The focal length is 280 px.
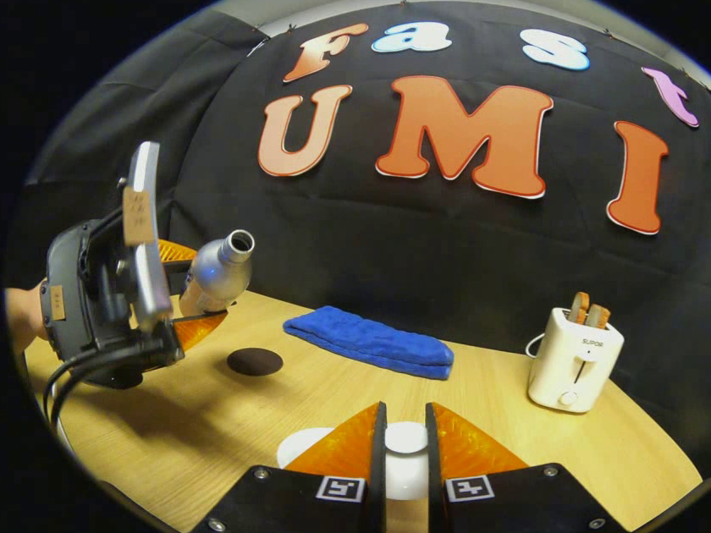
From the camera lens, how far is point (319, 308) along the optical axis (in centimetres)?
68.4

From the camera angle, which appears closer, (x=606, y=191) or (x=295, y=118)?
(x=606, y=191)

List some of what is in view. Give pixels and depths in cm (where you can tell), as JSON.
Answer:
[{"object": "toaster", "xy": [575, 359], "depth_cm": 26.8}, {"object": "dark coaster", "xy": [255, 362], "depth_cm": 40.6}, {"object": "white lid", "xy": [405, 439]}, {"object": "blue towel", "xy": [371, 342], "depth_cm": 50.5}]

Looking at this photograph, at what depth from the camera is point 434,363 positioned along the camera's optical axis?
1.406 ft

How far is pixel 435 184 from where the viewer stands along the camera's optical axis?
514 millimetres

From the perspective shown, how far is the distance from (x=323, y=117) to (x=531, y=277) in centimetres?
64.6

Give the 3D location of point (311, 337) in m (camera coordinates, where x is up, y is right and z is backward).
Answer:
(-0.161, -0.094, -0.530)

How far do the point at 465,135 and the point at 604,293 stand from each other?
1.583 feet

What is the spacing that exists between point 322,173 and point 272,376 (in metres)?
0.503

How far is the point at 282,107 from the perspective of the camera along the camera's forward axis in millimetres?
618

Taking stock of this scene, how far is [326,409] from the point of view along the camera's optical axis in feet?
1.015

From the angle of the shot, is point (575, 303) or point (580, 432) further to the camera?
point (575, 303)

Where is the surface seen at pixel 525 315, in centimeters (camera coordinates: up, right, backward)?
(-11.7, 36.0, -48.5)

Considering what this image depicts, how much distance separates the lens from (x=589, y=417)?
23.6 centimetres

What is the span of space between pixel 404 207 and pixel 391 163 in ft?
0.377

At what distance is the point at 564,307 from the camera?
1.448ft

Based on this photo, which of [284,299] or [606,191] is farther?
[284,299]

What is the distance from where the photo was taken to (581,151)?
353 millimetres
